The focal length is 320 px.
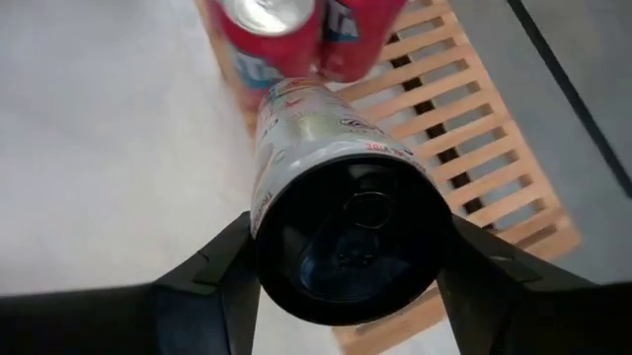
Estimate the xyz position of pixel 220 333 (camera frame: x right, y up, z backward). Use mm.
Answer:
(-20, -33, -67)

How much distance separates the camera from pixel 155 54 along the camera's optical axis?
1.627 ft

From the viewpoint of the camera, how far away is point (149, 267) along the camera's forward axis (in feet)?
1.403

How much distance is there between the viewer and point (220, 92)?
0.493m

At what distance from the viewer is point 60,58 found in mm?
480

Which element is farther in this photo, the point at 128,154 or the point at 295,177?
the point at 128,154

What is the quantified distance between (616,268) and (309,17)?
1826 mm

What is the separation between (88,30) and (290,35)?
47.6cm

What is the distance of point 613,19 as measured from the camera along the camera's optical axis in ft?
5.137

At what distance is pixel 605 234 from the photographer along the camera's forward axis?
4.562 feet

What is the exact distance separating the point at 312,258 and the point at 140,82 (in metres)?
0.503

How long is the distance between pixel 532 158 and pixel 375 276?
31.1 cm

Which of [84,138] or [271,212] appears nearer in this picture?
[271,212]

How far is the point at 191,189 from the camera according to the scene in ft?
1.496

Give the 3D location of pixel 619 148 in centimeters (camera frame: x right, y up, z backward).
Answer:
(137.3, 12.8, -142.2)

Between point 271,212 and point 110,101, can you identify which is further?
point 110,101

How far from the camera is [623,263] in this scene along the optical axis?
4.513 feet
